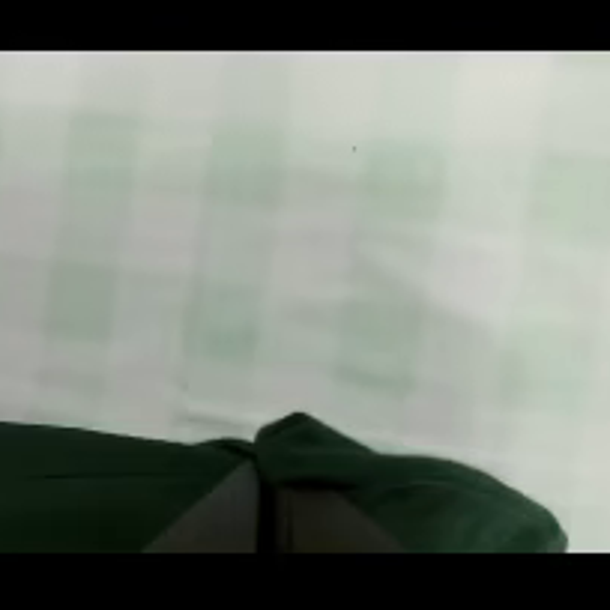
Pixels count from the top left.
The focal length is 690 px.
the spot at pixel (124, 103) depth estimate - 36 centimetres
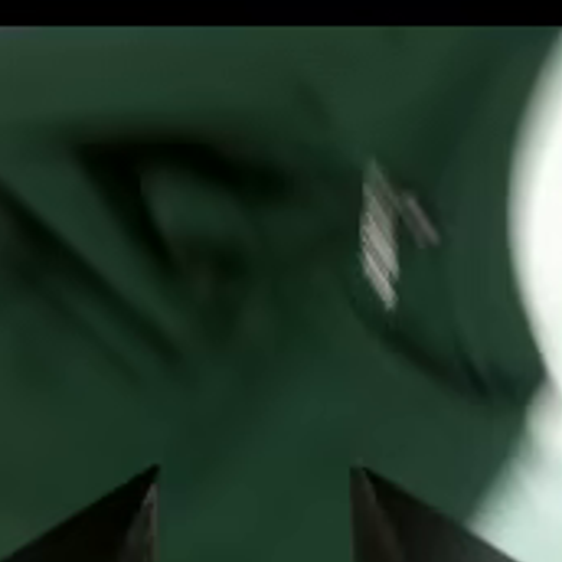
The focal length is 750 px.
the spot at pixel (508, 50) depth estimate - 27 centimetres
